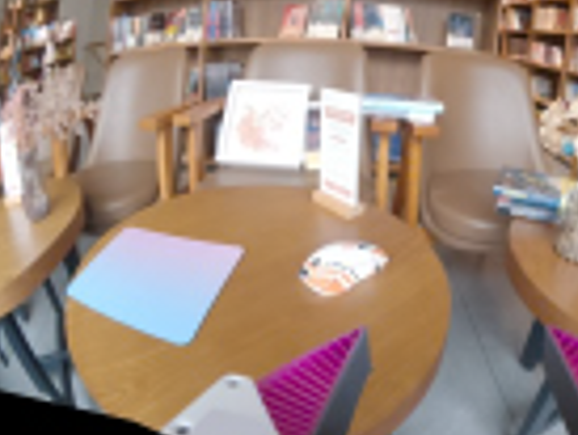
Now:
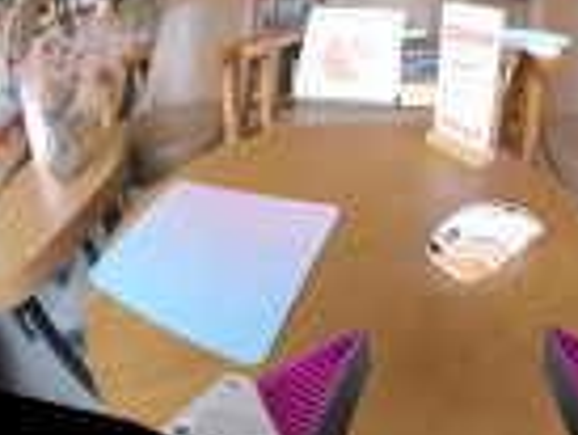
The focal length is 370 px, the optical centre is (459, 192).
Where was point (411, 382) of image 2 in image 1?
[281, 356]
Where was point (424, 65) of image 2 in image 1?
hidden
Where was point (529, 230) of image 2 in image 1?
[373, 260]
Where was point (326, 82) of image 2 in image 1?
[243, 149]
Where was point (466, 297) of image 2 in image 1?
[324, 306]
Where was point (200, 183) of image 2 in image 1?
[143, 229]
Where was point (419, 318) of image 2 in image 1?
[290, 319]
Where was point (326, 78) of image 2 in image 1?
[243, 145]
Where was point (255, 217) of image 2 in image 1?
[184, 254]
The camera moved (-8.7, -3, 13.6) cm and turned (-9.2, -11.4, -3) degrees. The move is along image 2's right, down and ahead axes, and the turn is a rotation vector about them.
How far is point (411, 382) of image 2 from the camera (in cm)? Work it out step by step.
Match in image 1: (281, 356)
Lens distortion: too large to triangulate
Estimated depth ≈ 23.7 cm
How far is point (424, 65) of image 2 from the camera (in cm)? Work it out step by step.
Match in image 1: hidden, so can't triangulate
Estimated depth ≈ 97.5 cm
